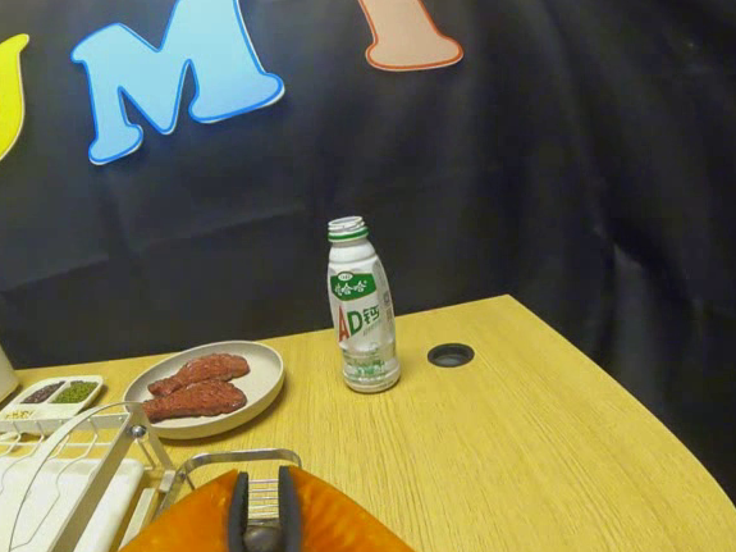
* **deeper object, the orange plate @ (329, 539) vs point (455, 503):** Point (455, 503).
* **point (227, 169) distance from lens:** 58.0 centimeters.
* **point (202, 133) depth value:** 56.3 centimeters.
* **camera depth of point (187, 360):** 53.0 centimeters.
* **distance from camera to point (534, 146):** 62.5 centimeters.
